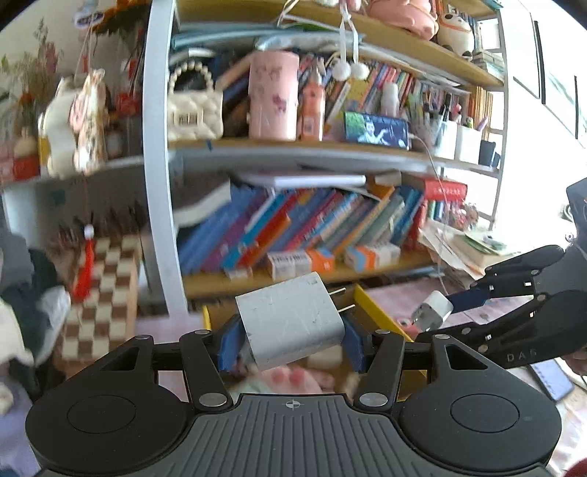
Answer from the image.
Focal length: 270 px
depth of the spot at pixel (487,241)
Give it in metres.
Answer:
About 0.588 metres
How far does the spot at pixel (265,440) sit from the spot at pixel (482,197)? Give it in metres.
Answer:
About 0.982 metres
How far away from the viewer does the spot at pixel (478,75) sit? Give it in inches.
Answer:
About 20.9 inches
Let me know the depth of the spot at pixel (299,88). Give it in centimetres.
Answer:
About 45.7 centimetres
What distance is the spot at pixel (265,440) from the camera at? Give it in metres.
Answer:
About 0.047 metres
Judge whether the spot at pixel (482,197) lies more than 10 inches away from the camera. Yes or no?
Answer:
Yes
